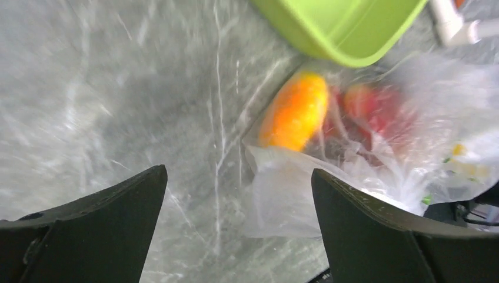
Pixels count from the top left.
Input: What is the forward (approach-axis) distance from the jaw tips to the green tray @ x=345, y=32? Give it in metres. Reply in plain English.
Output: Ignoring sideways offset, the green tray is ahead of the fingertips along the tool axis by 0.240 meters.
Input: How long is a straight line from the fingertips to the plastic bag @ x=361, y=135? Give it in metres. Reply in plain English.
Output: Right now, the plastic bag is 0.177 meters from the gripper tips.
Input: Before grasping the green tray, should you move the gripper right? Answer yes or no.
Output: yes
